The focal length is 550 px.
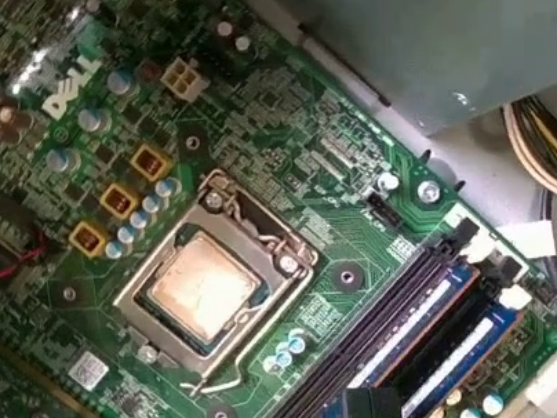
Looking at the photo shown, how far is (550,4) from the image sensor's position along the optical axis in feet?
0.227

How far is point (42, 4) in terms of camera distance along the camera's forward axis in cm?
20.8

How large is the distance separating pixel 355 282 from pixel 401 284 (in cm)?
1.8

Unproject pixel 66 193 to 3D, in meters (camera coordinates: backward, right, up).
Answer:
(-0.210, -0.078, 0.005)

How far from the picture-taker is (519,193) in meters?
0.203

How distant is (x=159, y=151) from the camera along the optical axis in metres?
0.203

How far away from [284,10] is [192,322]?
0.390 ft

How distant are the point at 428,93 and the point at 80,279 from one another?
5.66 inches

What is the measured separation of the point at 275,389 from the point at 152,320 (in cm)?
5.4

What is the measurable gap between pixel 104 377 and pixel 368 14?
0.165 m

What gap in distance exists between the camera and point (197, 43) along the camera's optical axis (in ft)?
0.665

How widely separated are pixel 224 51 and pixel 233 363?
4.54 inches

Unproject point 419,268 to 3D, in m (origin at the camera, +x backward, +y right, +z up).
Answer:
(-0.195, 0.052, -0.022)

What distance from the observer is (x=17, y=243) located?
8.43 inches

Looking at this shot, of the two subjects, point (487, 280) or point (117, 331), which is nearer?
point (487, 280)

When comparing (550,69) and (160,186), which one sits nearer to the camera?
(550,69)

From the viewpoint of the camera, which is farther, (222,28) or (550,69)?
(222,28)

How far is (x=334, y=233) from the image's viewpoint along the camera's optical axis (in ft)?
0.663

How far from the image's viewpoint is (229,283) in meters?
0.202

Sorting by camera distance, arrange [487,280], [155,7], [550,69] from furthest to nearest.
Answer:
[155,7]
[487,280]
[550,69]

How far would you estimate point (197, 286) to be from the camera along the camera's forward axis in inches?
7.99

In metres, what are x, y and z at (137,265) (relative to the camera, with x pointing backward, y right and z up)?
(-0.206, -0.052, -0.021)

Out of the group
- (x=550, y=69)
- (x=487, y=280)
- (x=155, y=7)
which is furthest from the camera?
(x=155, y=7)
